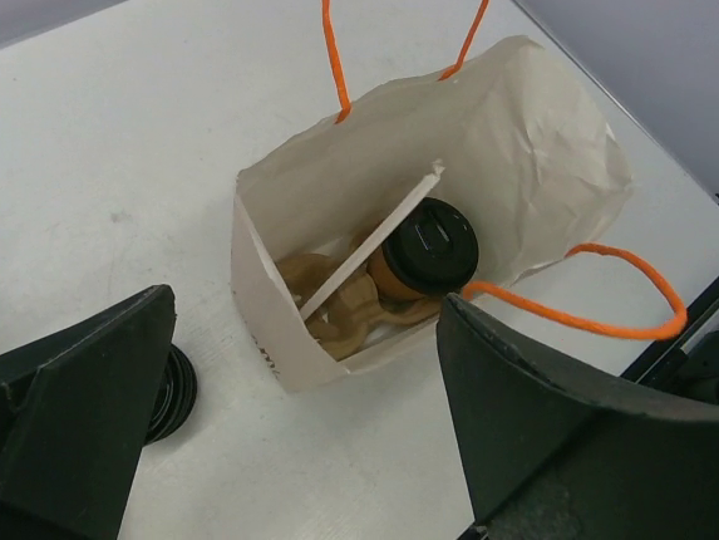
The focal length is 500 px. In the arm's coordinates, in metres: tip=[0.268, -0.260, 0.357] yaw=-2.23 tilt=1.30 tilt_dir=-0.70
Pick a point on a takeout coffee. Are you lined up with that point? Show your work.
Takeout coffee: at (429, 246)
Going straight down, the gripper lands at: (262, 406)
Gap right in the image ≈ 0.130 m
Gap up in the image ≈ 0.122 m
Image right, in the arm's axes = (cos(yaw), sin(yaw)) = (cos(-2.23), sin(-2.23)) = (-0.612, -0.790)
Image up, in the arm's axes = (-sin(yaw), cos(yaw)) = (0.790, -0.612)
Move = gap right · image right + gap up · image up = 0.130 · (-0.612, -0.790) + 0.122 · (0.790, -0.612) = (0.017, -0.177) m
Target = tip + move = (0.268, -0.260) + (0.017, -0.177) = (0.285, -0.437) m
Distance to move = √(0.017² + (-0.177)²) = 0.178 m
Lined up (within 0.02 m)? 0.178 ≥ 0.02, so no
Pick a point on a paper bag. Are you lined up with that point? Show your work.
Paper bag: at (548, 175)
Going straight down, the gripper lands at: (262, 406)
Gap right in the image ≈ 0.177 m
Gap up in the image ≈ 0.133 m
Image right, in the arm's axes = (cos(yaw), sin(yaw)) = (cos(-2.23), sin(-2.23)) = (-0.612, -0.790)
Image up, in the arm's axes = (-sin(yaw), cos(yaw)) = (0.790, -0.612)
Move = gap right · image right + gap up · image up = 0.177 · (-0.612, -0.790) + 0.133 · (0.790, -0.612) = (-0.003, -0.221) m
Target = tip + move = (0.268, -0.260) + (-0.003, -0.221) = (0.265, -0.481) m
Distance to move = √((-0.003)² + (-0.221)²) = 0.221 m
Lined up (within 0.02 m)? 0.221 ≥ 0.02, so no
